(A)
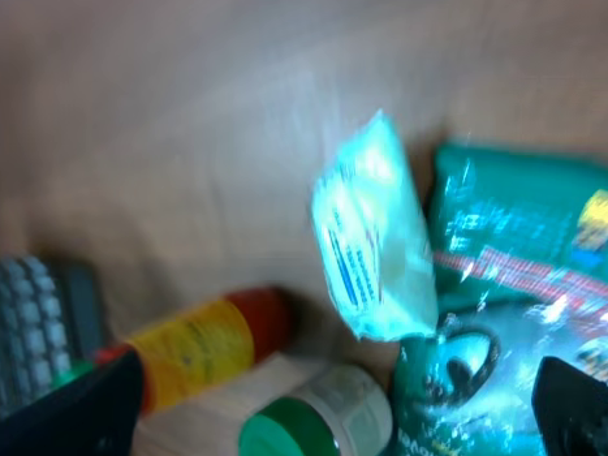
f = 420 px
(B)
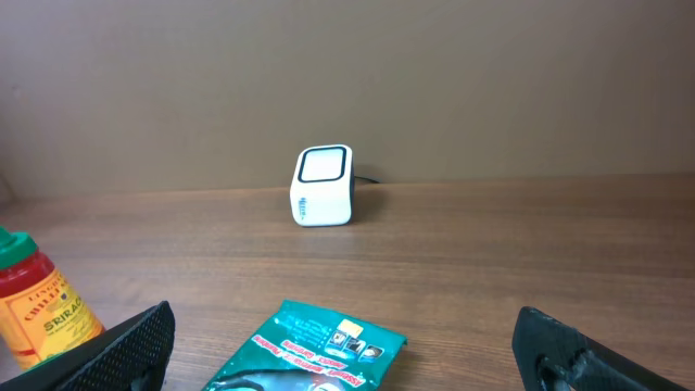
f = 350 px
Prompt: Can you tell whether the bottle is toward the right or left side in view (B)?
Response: left

